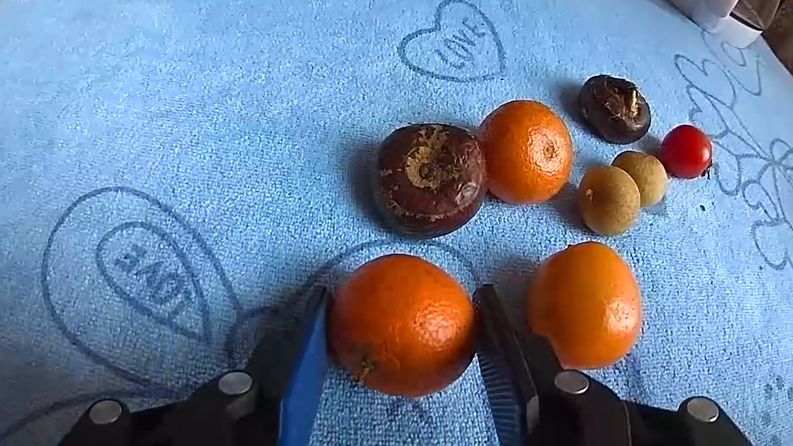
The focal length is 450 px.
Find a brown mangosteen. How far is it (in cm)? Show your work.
Position in the image: (429, 178)
Endpoints: (431, 123), (431, 236)
Span in the image = 236 − 123 = 113 px
True span ≈ 4.0 cm
Depth = focal length × true span ÷ span in the image = 450 × 4.0 ÷ 113 = 15.9 cm
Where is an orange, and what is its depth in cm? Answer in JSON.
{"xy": [403, 323], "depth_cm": 10.0}
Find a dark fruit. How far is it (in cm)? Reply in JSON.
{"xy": [613, 107], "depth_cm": 20.3}
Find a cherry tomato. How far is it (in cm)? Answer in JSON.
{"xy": [686, 152], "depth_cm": 19.9}
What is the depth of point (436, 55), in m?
0.23
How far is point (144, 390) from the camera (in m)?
0.10
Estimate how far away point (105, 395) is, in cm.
9.3
